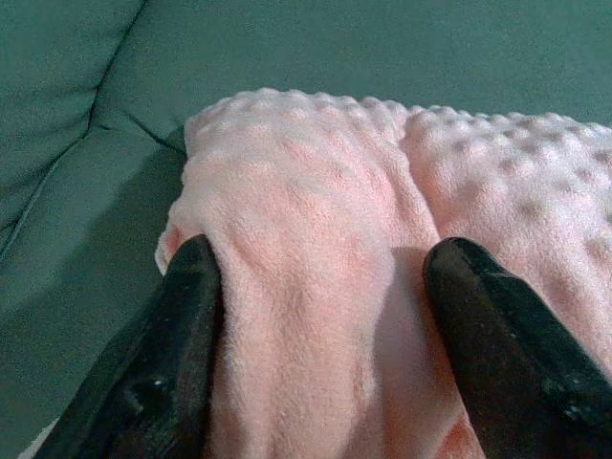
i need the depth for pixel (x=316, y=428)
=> 0.070 m
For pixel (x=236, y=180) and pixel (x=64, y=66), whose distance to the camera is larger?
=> pixel (x=64, y=66)
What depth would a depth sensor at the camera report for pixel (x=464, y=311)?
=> 0.080 m
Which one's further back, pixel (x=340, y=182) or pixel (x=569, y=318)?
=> pixel (x=340, y=182)
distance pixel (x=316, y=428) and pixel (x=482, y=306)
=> 0.038 m
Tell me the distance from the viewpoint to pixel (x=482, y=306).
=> 0.074 m
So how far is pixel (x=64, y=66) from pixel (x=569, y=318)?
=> 0.305 m
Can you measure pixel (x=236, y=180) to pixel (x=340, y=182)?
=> 0.031 m
